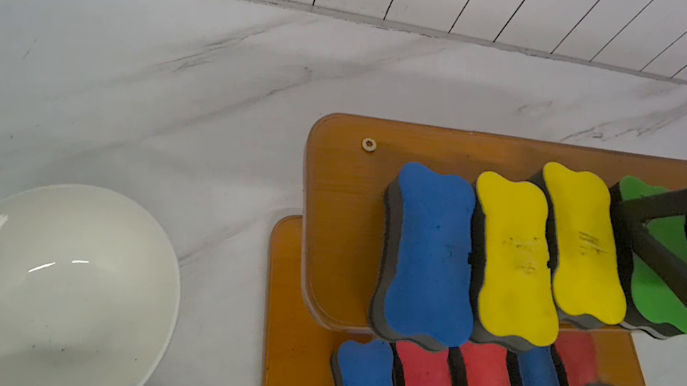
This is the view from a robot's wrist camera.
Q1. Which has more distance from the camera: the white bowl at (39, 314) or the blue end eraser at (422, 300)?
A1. white bowl

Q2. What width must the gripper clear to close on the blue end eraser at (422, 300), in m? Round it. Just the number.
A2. 0.04

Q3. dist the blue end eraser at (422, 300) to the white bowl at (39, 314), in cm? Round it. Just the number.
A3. 23

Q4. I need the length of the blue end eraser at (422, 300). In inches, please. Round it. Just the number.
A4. 3

